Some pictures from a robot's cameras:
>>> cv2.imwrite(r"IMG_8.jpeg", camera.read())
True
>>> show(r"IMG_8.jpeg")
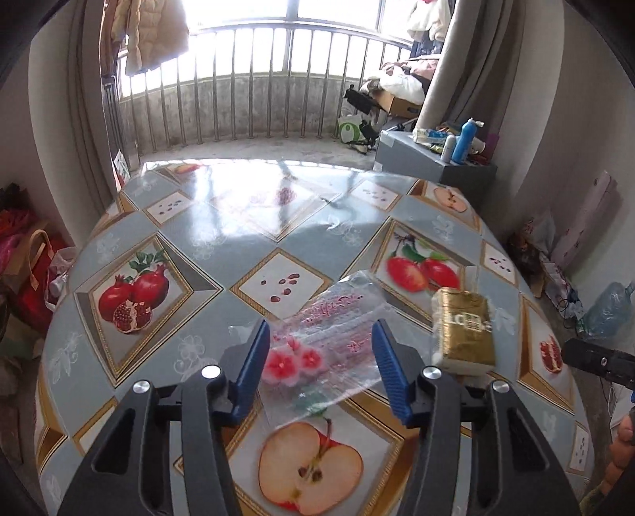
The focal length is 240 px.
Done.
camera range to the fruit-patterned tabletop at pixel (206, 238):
24.8 cm
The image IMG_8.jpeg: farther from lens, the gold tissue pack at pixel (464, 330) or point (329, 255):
point (329, 255)
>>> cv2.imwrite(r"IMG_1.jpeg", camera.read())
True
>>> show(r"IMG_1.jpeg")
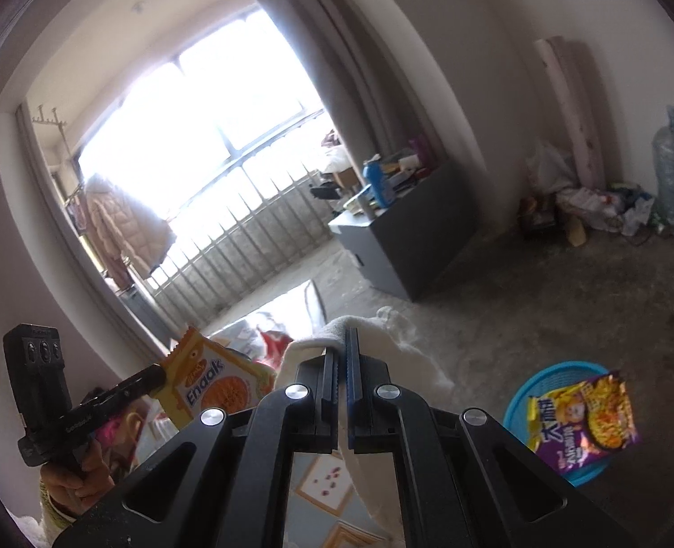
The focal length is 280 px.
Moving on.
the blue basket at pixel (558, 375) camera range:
38.5 cm
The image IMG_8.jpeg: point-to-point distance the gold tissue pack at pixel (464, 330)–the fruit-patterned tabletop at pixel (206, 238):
26.6 cm
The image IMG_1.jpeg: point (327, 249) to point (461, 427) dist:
224.4 cm
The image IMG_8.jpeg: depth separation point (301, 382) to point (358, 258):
9.1 cm
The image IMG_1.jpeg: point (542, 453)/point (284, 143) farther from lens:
point (284, 143)
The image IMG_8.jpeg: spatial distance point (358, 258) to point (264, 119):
199.8 cm
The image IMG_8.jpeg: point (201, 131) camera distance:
168.0 cm
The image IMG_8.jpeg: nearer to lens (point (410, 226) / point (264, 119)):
point (410, 226)
